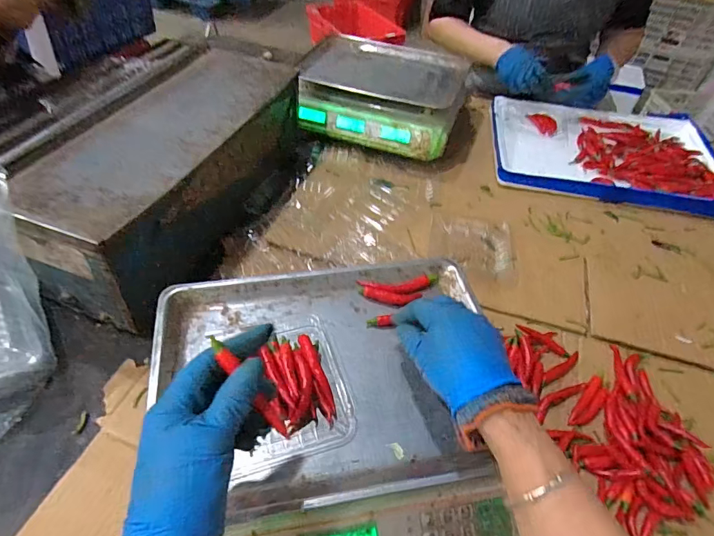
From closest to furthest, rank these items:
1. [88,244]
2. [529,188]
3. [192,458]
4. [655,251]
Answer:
[192,458] < [88,244] < [655,251] < [529,188]

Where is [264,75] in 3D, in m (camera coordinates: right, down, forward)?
(-0.153, -0.316, 0.737)

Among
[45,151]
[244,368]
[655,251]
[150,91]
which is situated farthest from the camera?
[655,251]

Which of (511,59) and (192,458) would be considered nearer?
(192,458)

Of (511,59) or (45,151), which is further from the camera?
(511,59)

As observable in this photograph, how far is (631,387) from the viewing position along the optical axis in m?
0.57

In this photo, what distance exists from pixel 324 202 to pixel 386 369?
368 millimetres

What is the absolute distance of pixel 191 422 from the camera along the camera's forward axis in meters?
0.27

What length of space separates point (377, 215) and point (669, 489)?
19.40 inches

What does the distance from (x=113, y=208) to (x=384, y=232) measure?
0.37 m

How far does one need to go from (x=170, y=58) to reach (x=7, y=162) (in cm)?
35.1

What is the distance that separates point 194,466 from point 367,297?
0.28 meters

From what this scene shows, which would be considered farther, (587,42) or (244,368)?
(587,42)

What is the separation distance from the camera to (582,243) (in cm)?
74.4

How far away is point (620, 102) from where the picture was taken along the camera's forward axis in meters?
2.39

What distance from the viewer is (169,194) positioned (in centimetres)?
53.8

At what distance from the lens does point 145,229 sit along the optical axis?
50.9cm

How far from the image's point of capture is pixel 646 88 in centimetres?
236.8

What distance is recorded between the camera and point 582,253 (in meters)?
0.73

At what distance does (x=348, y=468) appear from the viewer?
0.39 m

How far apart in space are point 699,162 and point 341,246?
2.414 feet

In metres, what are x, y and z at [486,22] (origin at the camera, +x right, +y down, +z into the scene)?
(0.293, -0.557, 1.028)

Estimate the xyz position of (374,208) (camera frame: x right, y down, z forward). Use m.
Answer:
(0.027, -0.097, 0.734)
